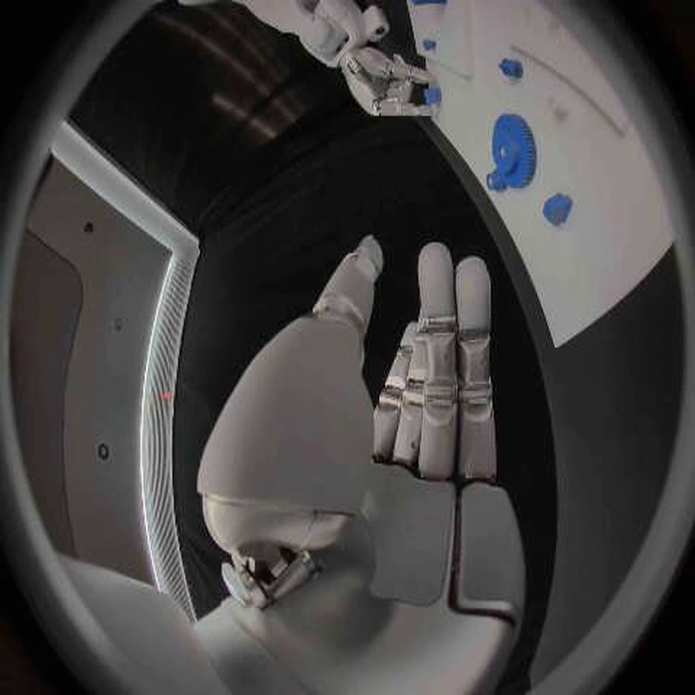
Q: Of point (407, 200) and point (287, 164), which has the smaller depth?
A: point (407, 200)
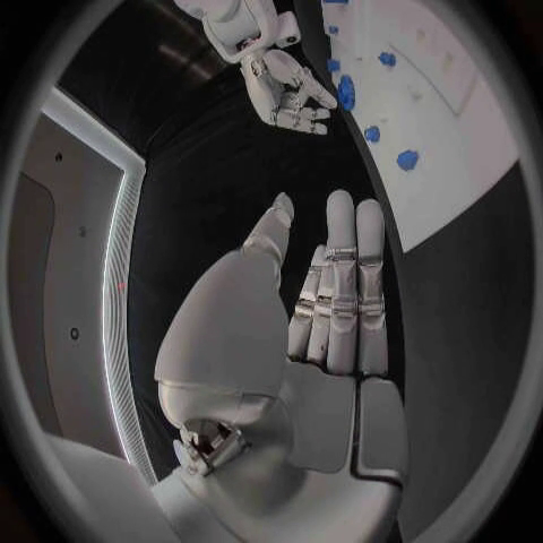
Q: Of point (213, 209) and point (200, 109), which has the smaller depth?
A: point (213, 209)
